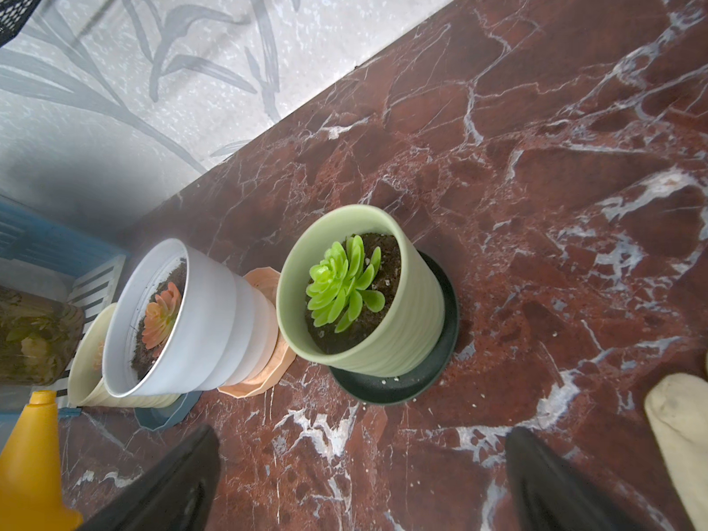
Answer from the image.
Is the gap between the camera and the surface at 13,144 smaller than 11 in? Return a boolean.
false
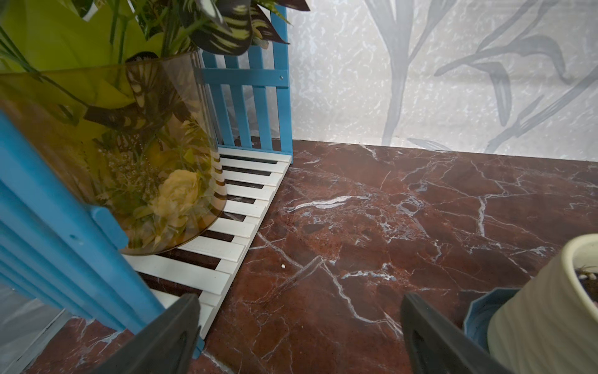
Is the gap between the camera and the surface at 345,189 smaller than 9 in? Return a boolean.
false
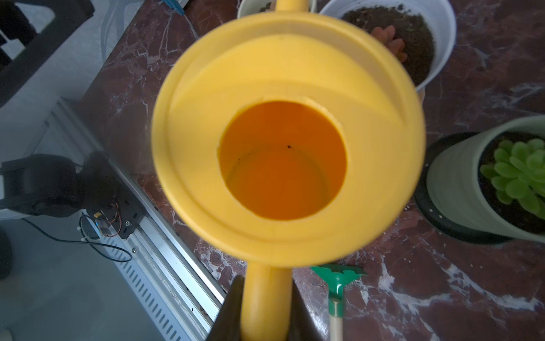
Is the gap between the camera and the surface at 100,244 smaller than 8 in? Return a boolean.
false
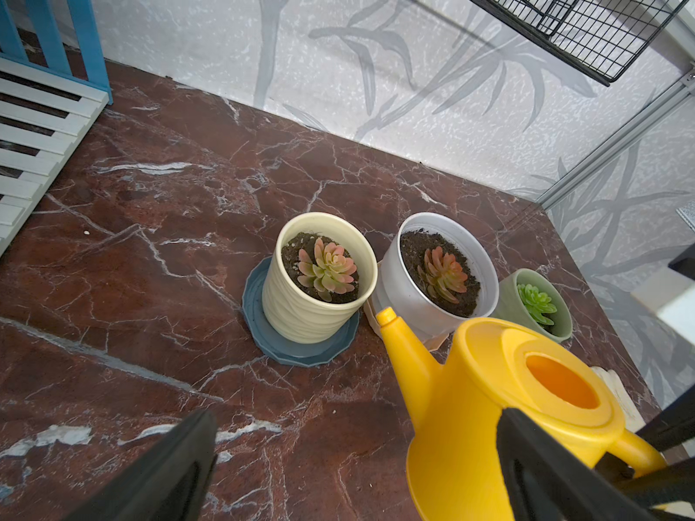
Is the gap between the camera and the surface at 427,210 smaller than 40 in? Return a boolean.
true
